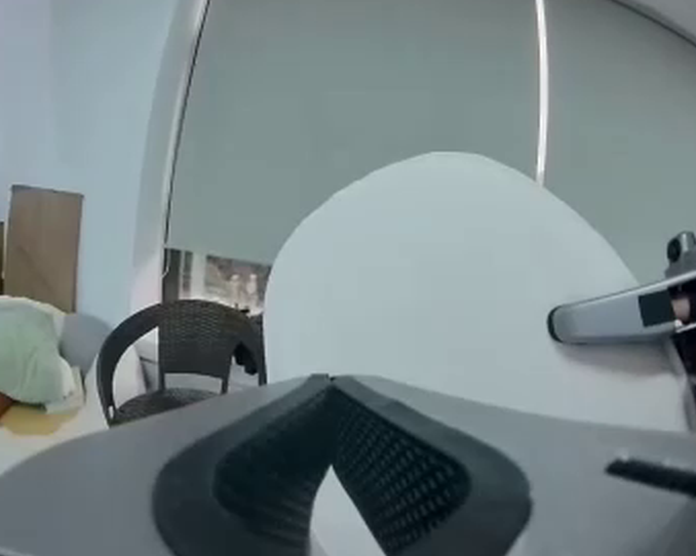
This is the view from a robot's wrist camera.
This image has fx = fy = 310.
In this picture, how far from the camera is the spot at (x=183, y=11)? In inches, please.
41.6
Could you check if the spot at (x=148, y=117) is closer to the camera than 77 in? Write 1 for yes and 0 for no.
1
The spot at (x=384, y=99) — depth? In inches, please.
50.3
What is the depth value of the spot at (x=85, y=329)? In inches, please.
47.8
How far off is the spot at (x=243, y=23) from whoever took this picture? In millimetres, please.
1212
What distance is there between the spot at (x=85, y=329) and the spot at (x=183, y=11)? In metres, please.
1.640
